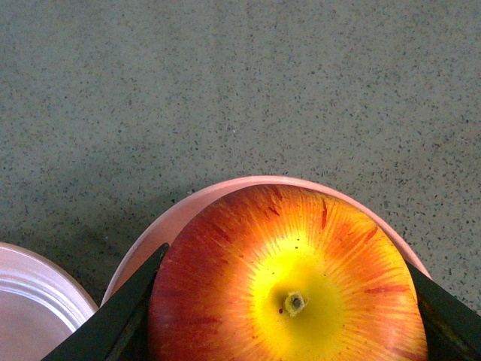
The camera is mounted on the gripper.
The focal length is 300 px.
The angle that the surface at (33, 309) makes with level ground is 21°.
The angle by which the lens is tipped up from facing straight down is 28°.
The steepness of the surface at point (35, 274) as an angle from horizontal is 44°.
